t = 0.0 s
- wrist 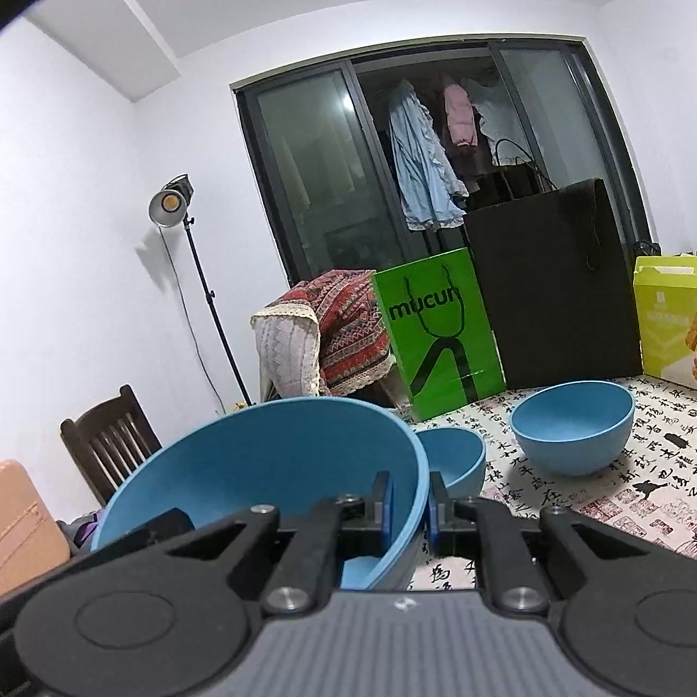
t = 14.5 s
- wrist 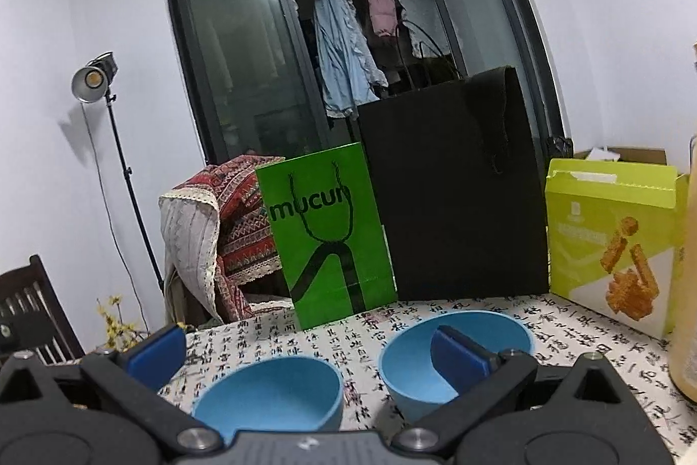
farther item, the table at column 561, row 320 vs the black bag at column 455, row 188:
The black bag.
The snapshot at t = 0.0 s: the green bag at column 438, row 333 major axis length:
28 centimetres.
